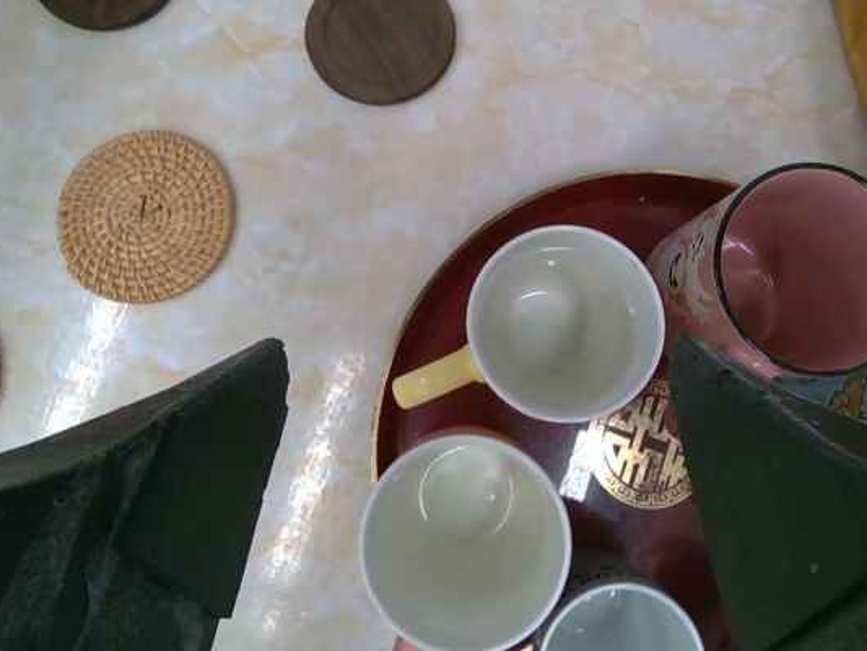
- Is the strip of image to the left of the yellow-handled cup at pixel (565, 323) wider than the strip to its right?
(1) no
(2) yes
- (2)
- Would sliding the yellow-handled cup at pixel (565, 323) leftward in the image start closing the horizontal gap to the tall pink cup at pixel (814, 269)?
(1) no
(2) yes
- (1)
